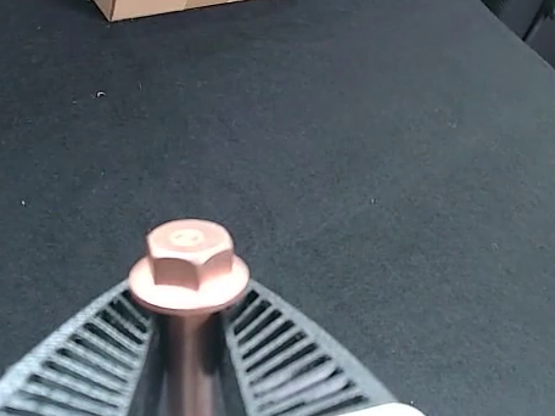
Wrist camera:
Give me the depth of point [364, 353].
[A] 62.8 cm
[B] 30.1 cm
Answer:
[B] 30.1 cm
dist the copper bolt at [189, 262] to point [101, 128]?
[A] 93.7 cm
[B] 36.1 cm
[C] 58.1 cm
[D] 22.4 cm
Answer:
[D] 22.4 cm
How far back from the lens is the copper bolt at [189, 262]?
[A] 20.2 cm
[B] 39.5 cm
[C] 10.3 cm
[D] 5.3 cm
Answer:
[C] 10.3 cm
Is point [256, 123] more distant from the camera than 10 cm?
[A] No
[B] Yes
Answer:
[B] Yes
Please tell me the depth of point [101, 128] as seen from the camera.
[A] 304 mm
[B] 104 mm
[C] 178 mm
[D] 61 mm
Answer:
[A] 304 mm
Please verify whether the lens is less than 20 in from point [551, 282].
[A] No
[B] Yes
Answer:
[B] Yes
